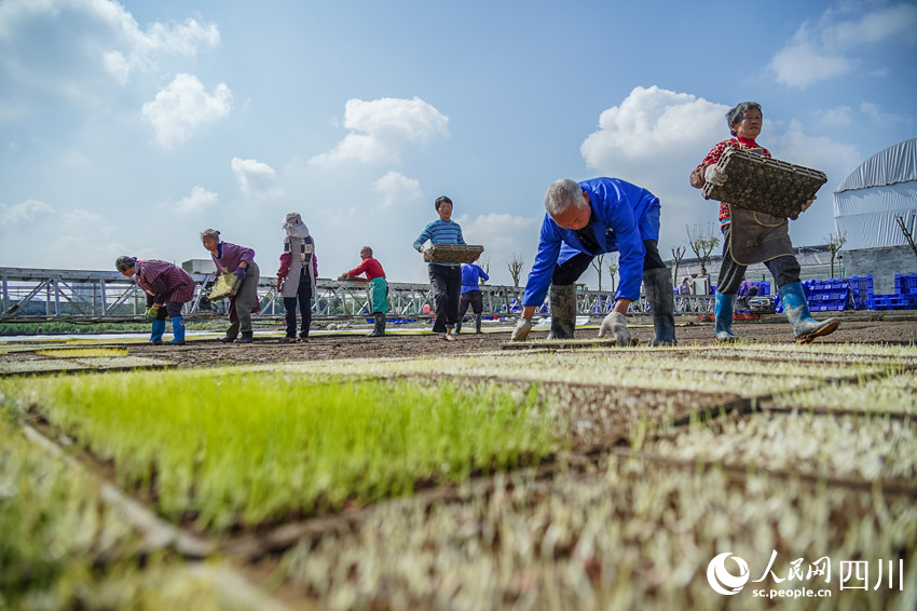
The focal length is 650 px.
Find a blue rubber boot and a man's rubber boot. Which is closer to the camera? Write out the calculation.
Blue rubber boot: pixel (803, 314), depth ~ 381.7 cm
Man's rubber boot: pixel (661, 304), depth ~ 426.5 cm
Compare the depths: 381.7 < 426.5
Answer: blue rubber boot
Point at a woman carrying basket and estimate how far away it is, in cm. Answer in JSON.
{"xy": [755, 238], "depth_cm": 402.0}
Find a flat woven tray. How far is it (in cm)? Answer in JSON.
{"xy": [764, 184], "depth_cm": 387.2}
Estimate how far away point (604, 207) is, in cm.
402.0
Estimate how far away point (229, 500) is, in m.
1.23
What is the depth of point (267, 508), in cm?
120.4
